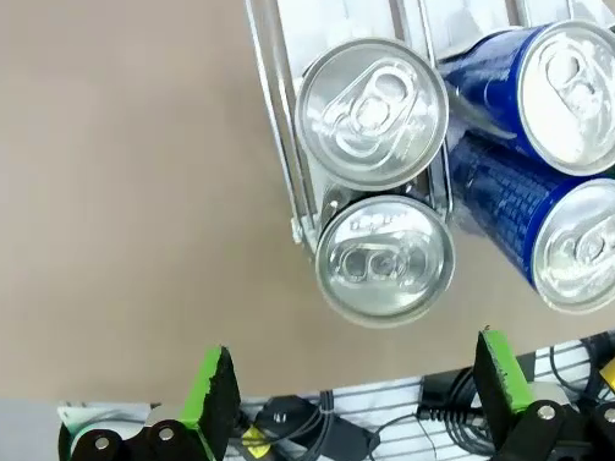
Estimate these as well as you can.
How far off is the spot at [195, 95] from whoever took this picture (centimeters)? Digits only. 26.6
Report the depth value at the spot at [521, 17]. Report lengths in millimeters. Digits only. 230
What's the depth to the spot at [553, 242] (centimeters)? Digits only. 13.5
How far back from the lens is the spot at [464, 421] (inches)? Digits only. 18.3
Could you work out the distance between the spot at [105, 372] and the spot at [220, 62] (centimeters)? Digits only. 26.9
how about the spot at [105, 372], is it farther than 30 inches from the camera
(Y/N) N
